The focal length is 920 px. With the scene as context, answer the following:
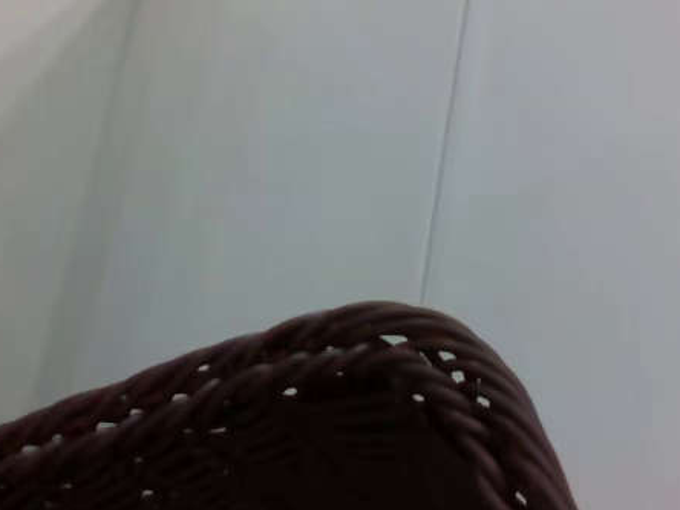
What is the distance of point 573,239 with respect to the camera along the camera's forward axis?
580mm

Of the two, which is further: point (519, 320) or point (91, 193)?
point (91, 193)

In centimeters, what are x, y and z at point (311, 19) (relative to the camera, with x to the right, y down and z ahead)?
(-2.7, -22.3, 88.4)

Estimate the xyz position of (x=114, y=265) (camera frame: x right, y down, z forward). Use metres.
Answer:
(-0.255, 0.012, 1.047)

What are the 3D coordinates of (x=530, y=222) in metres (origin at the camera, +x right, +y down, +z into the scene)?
(0.125, -0.021, 0.608)

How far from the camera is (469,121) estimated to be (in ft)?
2.235

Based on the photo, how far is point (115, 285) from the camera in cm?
102.8

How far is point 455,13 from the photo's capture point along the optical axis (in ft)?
2.399

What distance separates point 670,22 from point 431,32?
215 mm

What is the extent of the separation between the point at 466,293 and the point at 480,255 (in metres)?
0.028

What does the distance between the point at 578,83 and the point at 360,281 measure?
0.709 feet

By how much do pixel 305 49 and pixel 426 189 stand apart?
252mm

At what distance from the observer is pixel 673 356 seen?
19.98 inches

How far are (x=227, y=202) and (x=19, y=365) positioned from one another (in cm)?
39.1

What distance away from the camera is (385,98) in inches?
29.96

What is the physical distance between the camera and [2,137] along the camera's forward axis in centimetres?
112.7

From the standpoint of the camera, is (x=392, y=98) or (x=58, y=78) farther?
(x=58, y=78)

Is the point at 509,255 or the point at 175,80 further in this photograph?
the point at 175,80

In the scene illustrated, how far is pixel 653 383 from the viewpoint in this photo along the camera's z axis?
20.14 inches

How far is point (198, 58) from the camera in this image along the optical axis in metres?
1.038

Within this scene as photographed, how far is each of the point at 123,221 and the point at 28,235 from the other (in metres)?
0.146
